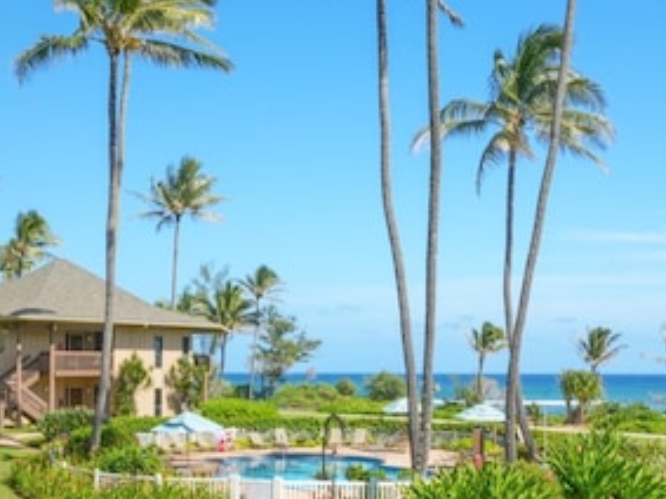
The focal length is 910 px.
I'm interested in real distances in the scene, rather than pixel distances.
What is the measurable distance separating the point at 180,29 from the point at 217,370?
1382 inches

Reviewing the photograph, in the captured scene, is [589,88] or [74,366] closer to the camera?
[589,88]

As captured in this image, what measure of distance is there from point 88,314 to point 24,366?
3.82 metres

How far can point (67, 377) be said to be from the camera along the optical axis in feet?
135

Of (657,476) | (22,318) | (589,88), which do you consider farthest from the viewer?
(22,318)

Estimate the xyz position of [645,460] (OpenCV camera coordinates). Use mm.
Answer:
(8400, 5676, 24143)

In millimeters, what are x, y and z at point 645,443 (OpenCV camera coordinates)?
(11651, 7263, 33554)

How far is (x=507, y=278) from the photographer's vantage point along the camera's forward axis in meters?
34.0

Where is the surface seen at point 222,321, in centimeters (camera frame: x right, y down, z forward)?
(-728, 477, 5931)

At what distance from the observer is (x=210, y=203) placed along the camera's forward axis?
200 feet

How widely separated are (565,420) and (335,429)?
67.2 ft

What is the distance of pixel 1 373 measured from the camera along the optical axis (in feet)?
136

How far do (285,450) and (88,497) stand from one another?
17.8m

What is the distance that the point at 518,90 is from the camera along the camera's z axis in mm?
33234

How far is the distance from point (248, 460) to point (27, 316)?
39.0 ft

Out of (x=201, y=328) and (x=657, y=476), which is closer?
(x=657, y=476)

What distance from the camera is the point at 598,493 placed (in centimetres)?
2021

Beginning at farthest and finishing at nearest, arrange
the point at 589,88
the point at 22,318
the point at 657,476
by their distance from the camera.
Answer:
the point at 22,318
the point at 589,88
the point at 657,476

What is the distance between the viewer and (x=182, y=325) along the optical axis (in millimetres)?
43885

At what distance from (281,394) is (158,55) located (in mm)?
40851

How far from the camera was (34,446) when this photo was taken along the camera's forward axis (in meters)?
33.9

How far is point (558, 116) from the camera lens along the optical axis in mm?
26873
